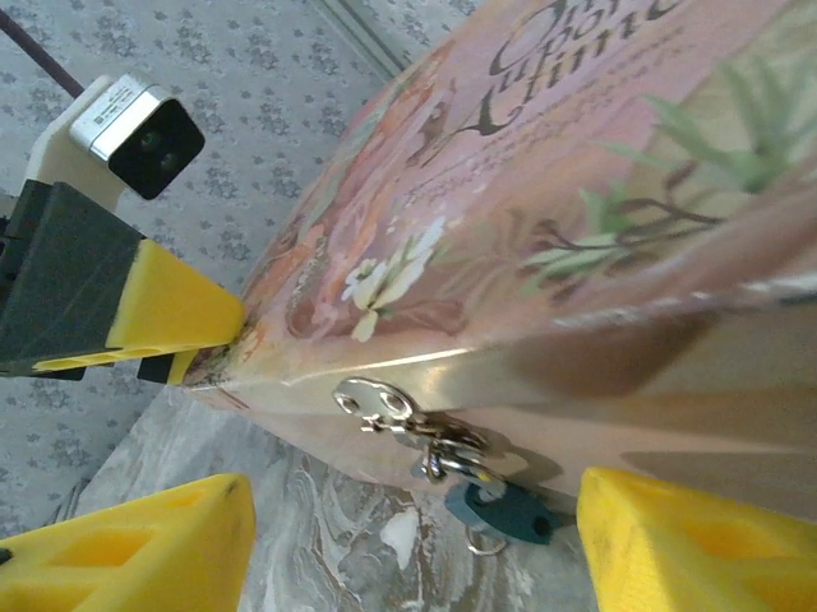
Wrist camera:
Does the padlock at (501, 513) lie on the left-hand or right-hand side of the gripper? Answer: right
From fingertips to the silvery clasp at (378, 404), what's the distance? Give it in inches. Answer: roughly 0.7in
To aim the TCP right at the padlock at (501, 513), is that up or down in the image? Answer: down
Approach-axis distance from fingertips to the padlock at (501, 513), please. Give it in inches. Answer: roughly 0.9in
